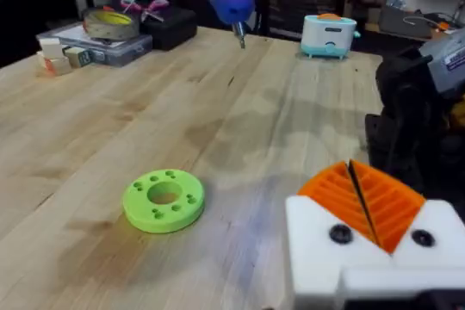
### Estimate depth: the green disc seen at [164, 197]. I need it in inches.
14.7 inches.

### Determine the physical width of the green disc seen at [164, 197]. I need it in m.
0.085 metres.

